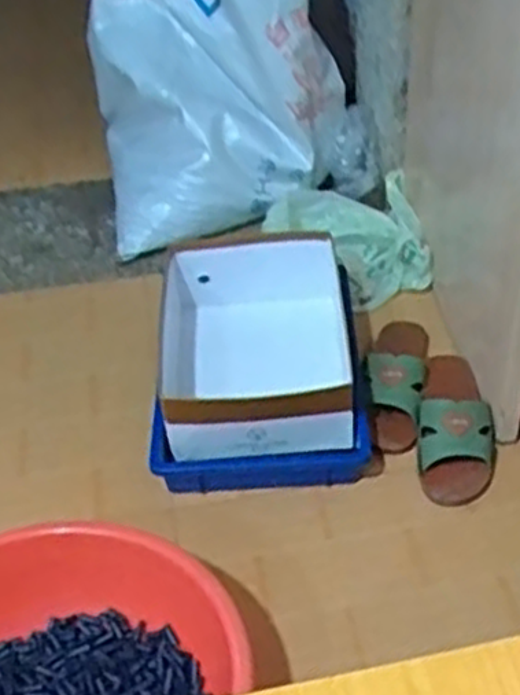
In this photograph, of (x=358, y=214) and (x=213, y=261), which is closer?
(x=213, y=261)

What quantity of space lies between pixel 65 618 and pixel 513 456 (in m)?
0.525

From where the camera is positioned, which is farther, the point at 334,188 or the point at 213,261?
the point at 334,188

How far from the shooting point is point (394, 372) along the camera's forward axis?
110.0cm

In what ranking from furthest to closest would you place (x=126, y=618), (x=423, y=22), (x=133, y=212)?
(x=133, y=212) → (x=423, y=22) → (x=126, y=618)

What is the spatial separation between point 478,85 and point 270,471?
498 millimetres

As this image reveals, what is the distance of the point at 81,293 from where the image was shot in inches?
50.16

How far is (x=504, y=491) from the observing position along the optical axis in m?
1.052

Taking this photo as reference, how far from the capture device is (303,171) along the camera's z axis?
1.366m

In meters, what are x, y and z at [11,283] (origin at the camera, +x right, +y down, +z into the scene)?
(-0.352, -0.091, 1.379)

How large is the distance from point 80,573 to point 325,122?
0.748m

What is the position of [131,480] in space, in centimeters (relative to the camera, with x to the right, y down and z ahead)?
(-14.3, 14.8, 106.0)

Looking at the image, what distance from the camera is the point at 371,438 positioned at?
3.496 feet

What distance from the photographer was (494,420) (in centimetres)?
105.6

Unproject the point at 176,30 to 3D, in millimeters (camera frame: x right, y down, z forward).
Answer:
(-117, -450, 1356)

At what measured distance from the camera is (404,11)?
1235mm

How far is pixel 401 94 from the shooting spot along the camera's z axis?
1.316m

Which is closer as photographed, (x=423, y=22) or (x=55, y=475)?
(x=55, y=475)

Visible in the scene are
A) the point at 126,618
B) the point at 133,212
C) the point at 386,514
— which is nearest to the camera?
the point at 126,618

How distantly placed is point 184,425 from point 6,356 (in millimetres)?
276

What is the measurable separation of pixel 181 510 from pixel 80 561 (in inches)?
6.65

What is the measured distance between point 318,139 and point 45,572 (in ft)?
2.437

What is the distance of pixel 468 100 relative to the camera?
1.103m
